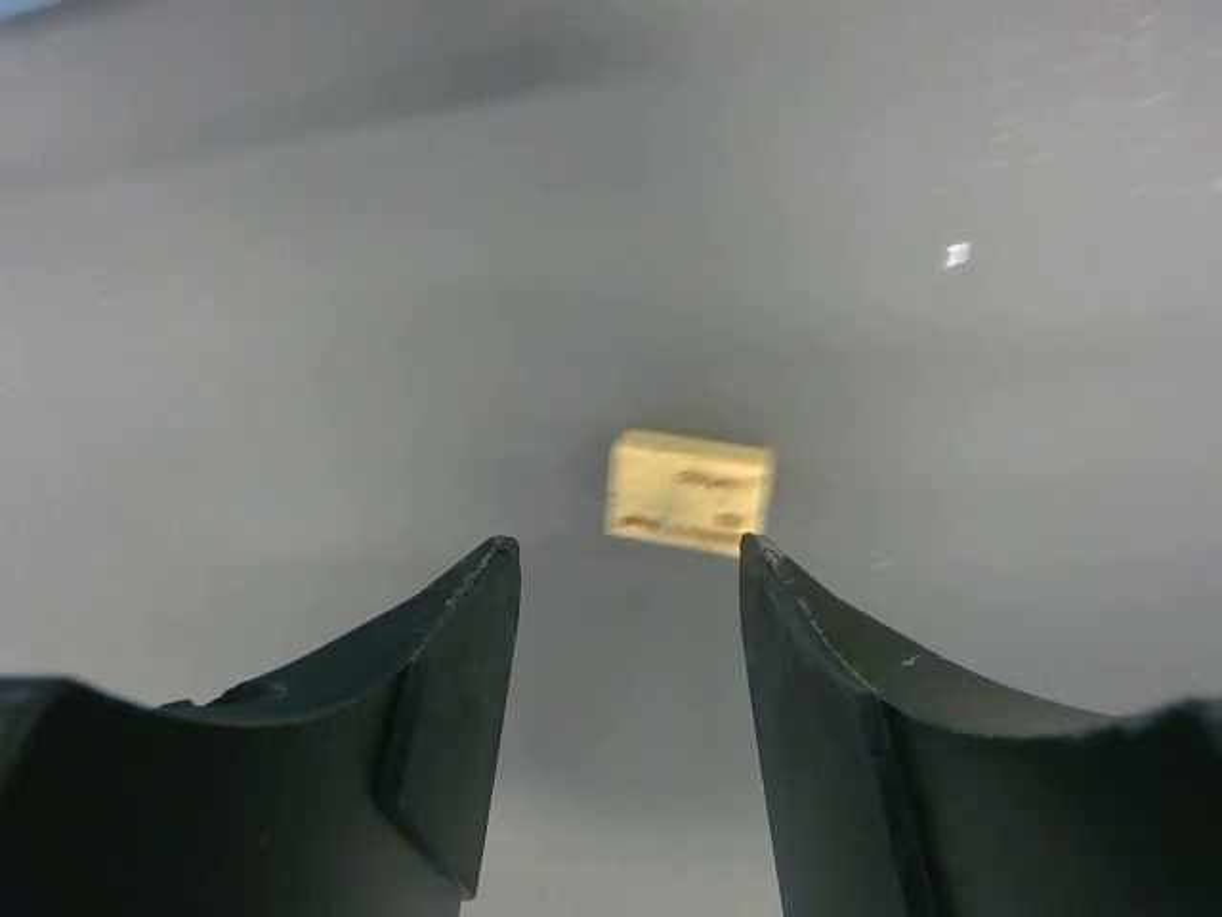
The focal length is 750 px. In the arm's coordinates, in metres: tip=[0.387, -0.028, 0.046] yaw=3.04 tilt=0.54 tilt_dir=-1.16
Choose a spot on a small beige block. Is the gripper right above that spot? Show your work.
Small beige block: at (680, 491)
Going straight down, the gripper lands at: (648, 517)
Offset right in the picture ≈ 0.006 m
Offset up in the picture ≈ 0.007 m
Picture right, in the arm's axes = (cos(yaw), sin(yaw)) = (cos(3.04), sin(3.04)) = (-0.995, 0.101)
Picture up, in the arm's axes = (-sin(yaw), cos(yaw)) = (-0.101, -0.995)
Move = offset right * picture right + offset up * picture up = 0.006 * (-0.995, 0.101) + 0.007 * (-0.101, -0.995) = (-0.007, -0.006) m
Target = tip + move = (0.387, -0.028) + (-0.007, -0.006) = (0.380, -0.034) m
Length of the move = sqrt((-0.007)^2 + (-0.006)^2) = 0.009 m
Lined up (within 0.02 m)? 0.009 < 0.02, so yes
